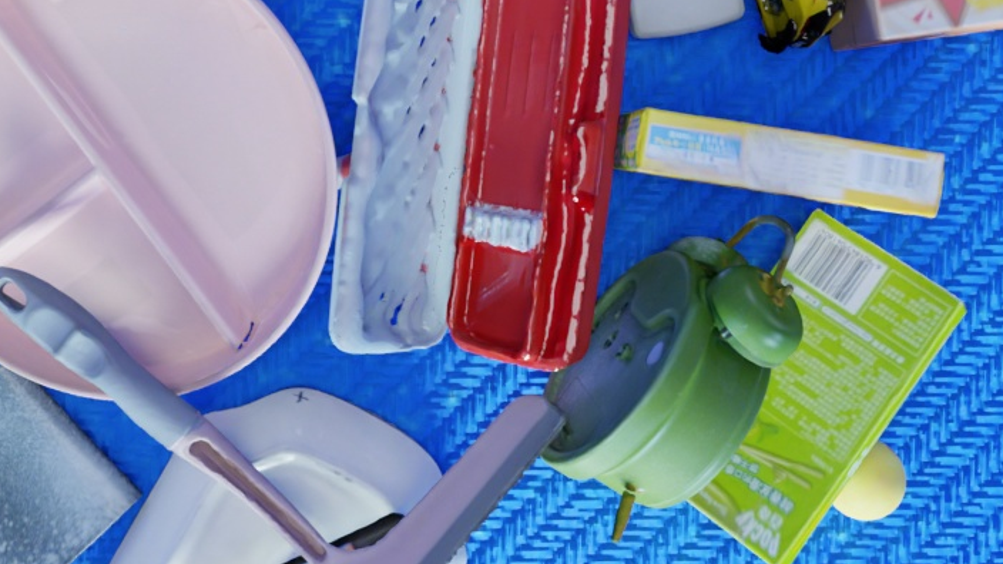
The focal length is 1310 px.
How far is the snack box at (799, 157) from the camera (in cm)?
62.4
